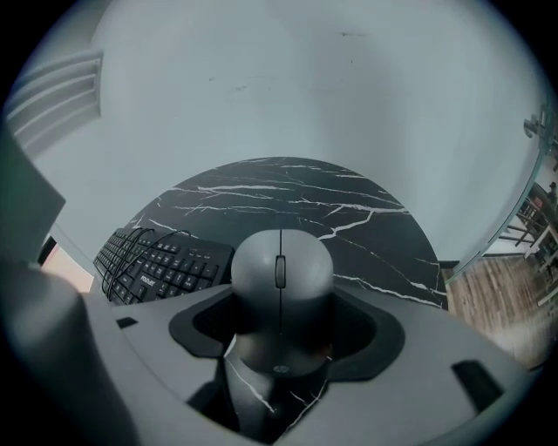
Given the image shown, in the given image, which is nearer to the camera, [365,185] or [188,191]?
[365,185]

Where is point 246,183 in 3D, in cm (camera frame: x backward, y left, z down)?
(-35.8, 10.1, -10.9)

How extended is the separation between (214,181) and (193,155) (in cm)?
37.4

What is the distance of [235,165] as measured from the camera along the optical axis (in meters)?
0.48

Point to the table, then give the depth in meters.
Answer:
(366, 217), 0.223 meters

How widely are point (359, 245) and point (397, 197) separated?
483 mm

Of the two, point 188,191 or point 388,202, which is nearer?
point 388,202

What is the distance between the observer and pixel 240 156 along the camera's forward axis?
0.53 m

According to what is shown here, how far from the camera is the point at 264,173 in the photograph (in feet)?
1.28

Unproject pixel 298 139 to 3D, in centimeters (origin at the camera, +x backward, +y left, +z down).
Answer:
(-43.4, -6.0, -29.9)

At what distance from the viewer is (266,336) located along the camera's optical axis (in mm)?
77

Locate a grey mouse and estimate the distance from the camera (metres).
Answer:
[282, 277], 0.080 metres

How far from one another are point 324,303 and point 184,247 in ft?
0.69

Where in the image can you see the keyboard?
(160, 262)

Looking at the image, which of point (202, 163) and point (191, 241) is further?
point (202, 163)

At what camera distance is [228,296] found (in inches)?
3.23

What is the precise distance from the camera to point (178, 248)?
0.18 m

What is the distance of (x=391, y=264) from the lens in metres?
0.15

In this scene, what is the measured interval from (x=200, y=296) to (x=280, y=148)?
0.53m

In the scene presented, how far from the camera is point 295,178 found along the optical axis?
1.150 feet
